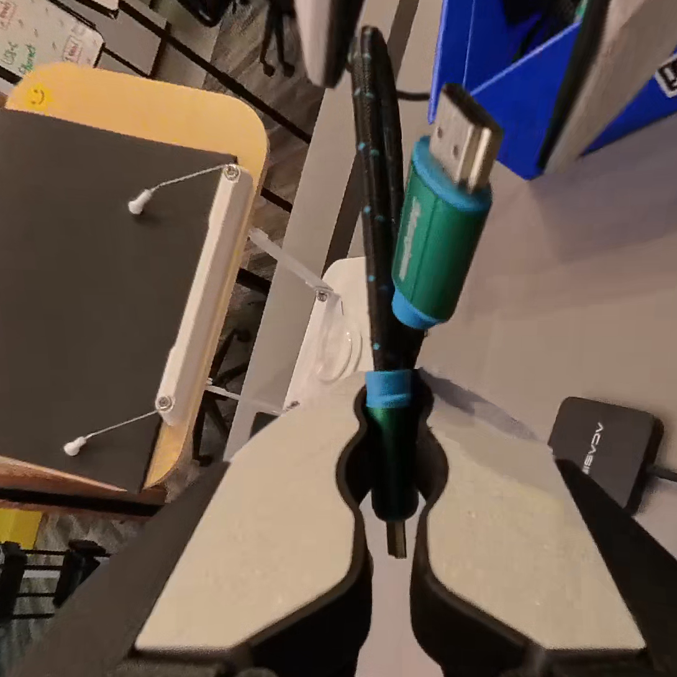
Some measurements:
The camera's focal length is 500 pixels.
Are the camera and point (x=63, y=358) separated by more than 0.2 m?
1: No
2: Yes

2

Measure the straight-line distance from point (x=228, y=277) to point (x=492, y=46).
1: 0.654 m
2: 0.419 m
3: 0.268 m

3

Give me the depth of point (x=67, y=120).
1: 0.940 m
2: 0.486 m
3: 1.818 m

2

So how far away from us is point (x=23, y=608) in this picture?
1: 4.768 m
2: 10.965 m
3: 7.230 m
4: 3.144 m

4

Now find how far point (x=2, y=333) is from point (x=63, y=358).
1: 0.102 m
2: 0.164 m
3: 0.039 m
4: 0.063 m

4

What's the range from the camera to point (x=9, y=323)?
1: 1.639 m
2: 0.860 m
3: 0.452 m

3

